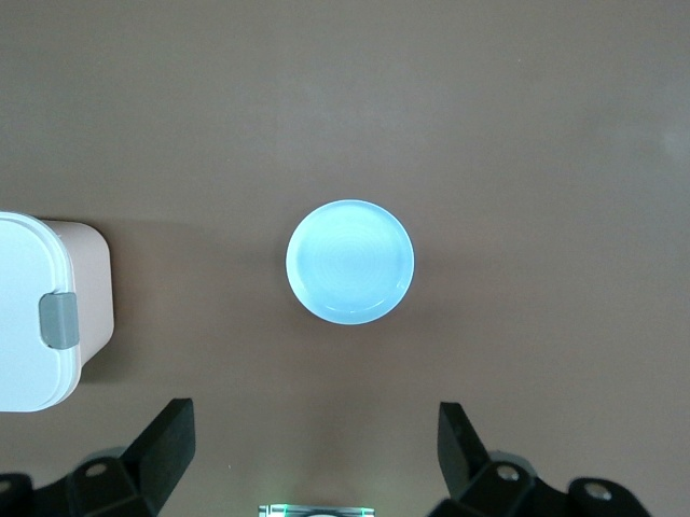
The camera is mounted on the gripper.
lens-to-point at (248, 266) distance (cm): 61.8
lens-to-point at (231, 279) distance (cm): 62.2
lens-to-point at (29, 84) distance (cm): 56.3
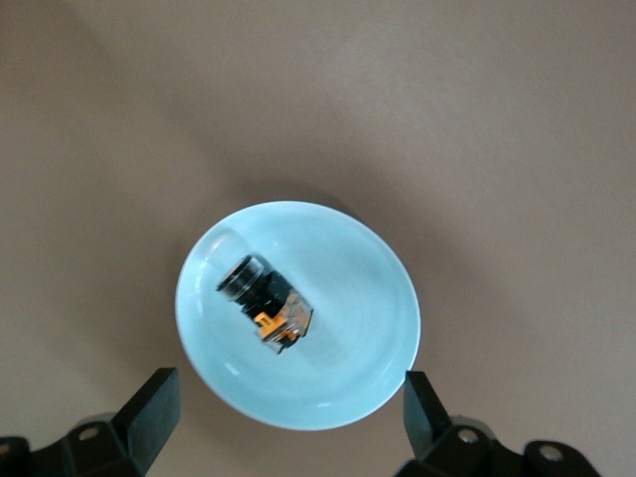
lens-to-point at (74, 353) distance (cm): 34.6
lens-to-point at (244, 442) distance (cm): 34.2
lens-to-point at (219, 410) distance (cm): 33.8
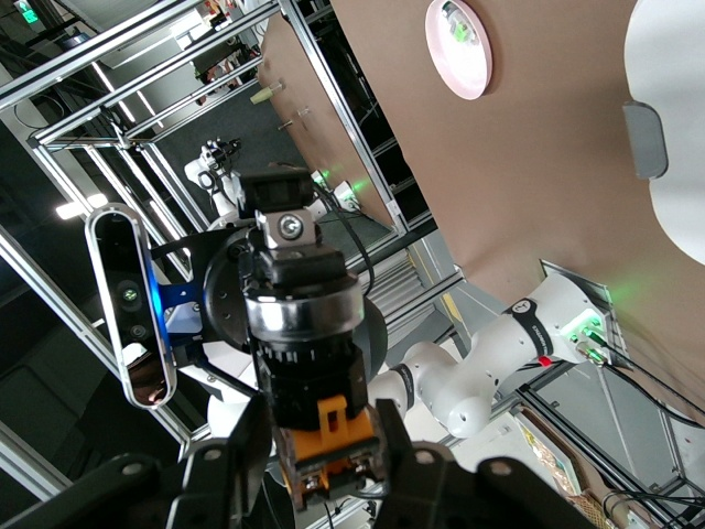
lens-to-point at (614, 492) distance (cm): 136.4
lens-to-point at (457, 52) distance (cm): 77.3
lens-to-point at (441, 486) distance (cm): 10.6
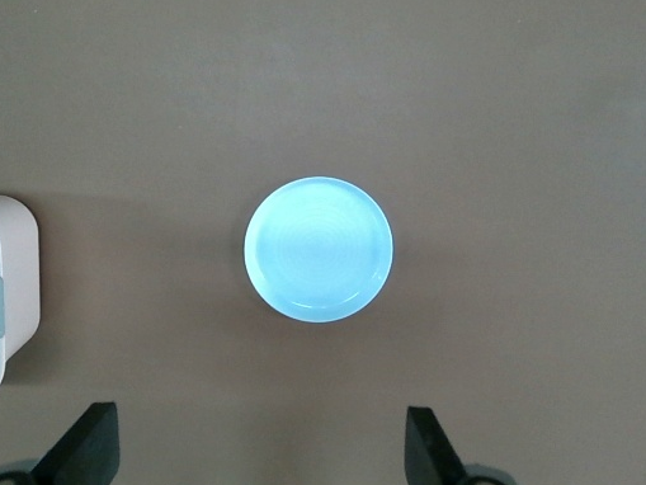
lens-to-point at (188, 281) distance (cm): 62.5
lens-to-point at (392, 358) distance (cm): 66.1
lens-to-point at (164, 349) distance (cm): 64.0
